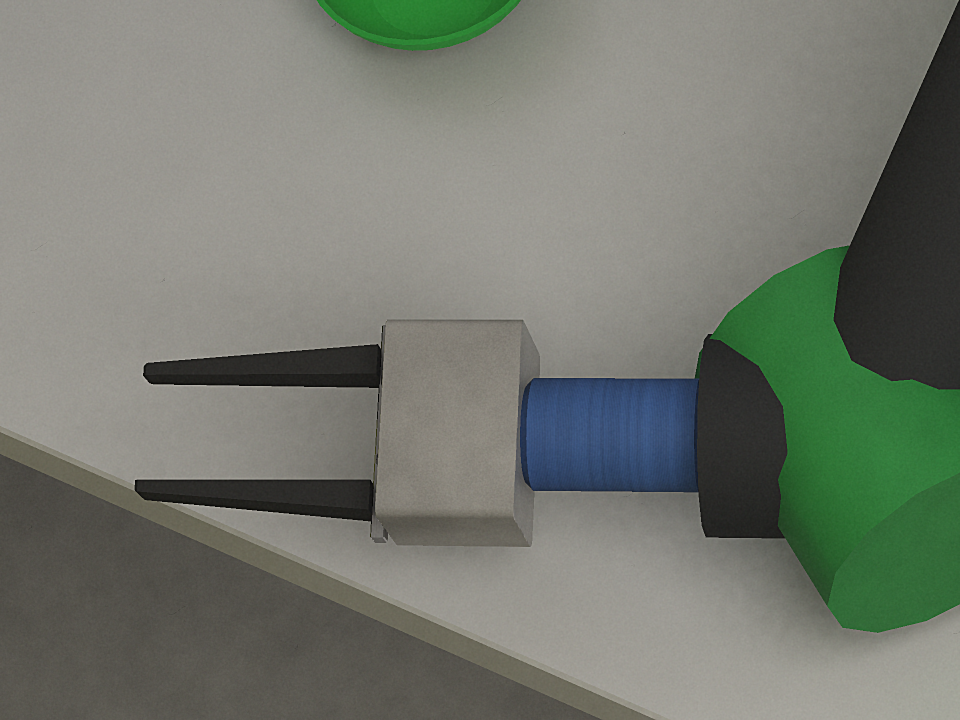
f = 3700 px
Q: distance from camera to the spot at pixel (290,256)?
Options: 121 cm | 170 cm | 240 cm | 86 cm
A: 170 cm
Q: distance from camera to the spot at pixel (217,412)?
Options: 167 cm | 236 cm | 476 cm | 336 cm
A: 167 cm
Q: distance from camera to the spot at pixel (835,444)?
Options: 147 cm | 267 cm | 485 cm | 81 cm
A: 147 cm
Q: distance from camera to the spot at pixel (725,336)?
Options: 151 cm | 96 cm | 239 cm
A: 151 cm
Q: distance from camera to the spot at pixel (732,387)?
Options: 319 cm | 682 cm | 149 cm | 70 cm
A: 149 cm
